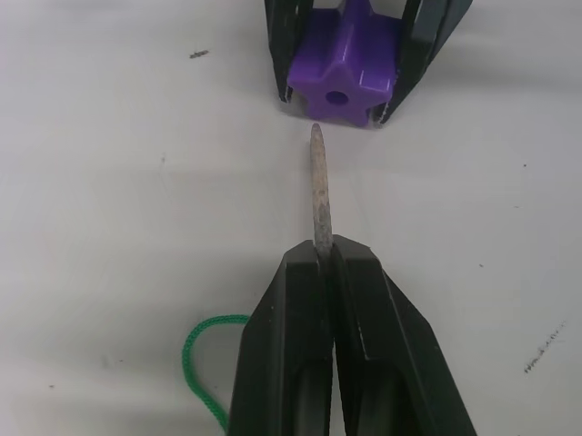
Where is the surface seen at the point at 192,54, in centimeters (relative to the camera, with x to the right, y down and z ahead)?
(-3.7, -6.0, 13.3)

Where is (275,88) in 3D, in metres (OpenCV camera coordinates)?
(-0.006, -0.044, 0.125)

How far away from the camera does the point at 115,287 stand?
0.352 feet

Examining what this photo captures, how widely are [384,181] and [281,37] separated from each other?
52 mm

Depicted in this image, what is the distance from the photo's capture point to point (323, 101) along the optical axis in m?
0.111

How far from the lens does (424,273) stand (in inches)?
4.02

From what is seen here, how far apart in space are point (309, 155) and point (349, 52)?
33 mm

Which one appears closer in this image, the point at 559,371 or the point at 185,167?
the point at 559,371

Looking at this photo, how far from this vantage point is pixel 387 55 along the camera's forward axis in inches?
4.00

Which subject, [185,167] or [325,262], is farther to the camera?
[185,167]

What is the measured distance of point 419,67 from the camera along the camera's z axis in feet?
0.328

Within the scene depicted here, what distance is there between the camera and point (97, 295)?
0.351 feet

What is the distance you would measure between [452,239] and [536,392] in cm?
4.4

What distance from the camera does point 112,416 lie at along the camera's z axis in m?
0.096

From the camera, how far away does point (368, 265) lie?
76 mm

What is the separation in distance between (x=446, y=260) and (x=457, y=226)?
1.1 cm

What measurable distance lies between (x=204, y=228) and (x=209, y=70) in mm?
60

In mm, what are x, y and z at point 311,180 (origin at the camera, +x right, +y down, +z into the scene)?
(6, -11, 112)

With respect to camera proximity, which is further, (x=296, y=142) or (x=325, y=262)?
(x=296, y=142)

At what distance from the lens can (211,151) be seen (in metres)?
0.119

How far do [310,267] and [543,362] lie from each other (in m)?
0.070
